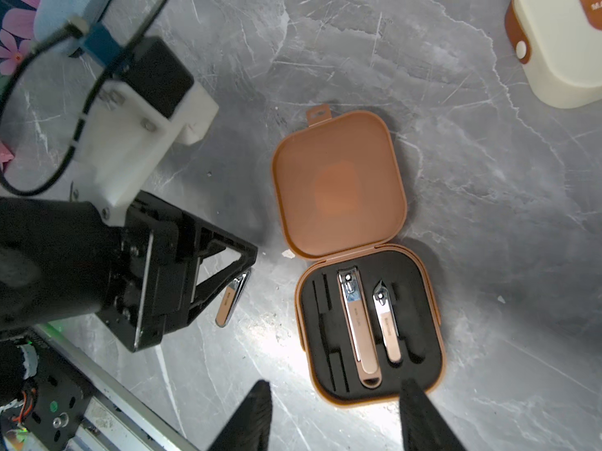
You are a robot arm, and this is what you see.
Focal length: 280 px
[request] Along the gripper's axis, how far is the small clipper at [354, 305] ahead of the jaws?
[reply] 11.1 cm
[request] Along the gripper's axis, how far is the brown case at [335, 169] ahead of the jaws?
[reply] 17.4 cm
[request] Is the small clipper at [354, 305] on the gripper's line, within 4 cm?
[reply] no
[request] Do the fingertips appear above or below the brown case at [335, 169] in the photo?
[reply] below
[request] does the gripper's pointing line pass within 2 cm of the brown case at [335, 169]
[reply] no
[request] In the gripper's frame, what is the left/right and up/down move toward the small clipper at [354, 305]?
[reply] right: 2.4 cm / down: 5.2 cm
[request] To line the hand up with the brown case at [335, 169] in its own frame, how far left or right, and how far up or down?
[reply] right: 0.9 cm / up: 3.4 cm
